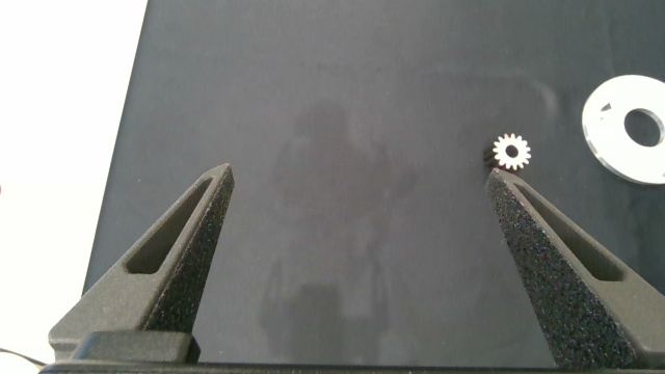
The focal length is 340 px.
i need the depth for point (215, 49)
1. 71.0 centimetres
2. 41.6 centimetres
2.
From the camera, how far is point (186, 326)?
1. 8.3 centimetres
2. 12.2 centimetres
1.
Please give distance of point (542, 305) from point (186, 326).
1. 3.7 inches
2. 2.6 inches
1.
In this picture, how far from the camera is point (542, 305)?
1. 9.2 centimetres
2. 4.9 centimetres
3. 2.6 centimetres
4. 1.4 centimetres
1.
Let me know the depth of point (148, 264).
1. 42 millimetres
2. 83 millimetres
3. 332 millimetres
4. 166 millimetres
2.
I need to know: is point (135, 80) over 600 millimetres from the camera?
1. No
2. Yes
1.
